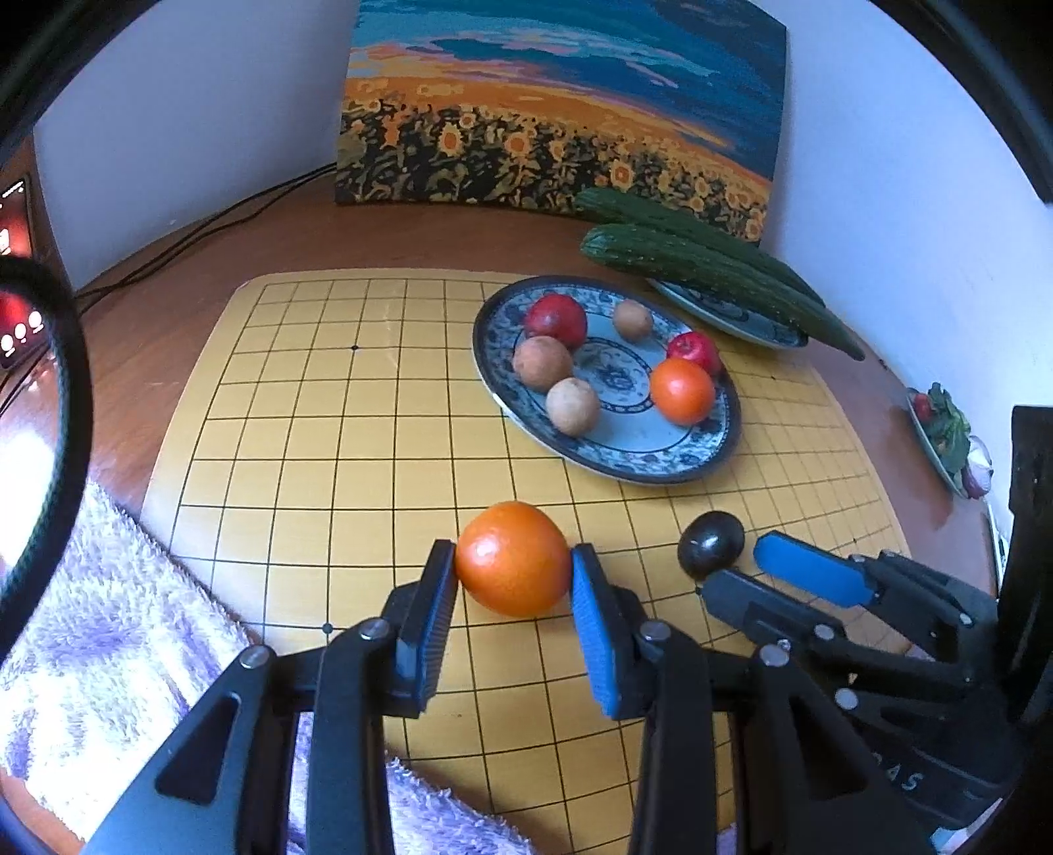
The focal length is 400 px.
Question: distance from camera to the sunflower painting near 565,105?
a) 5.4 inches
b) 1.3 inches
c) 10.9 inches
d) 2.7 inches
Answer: c)

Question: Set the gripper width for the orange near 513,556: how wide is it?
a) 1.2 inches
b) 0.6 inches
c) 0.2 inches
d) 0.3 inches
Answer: a)

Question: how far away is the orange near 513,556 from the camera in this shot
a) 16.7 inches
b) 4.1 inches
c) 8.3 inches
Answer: b)

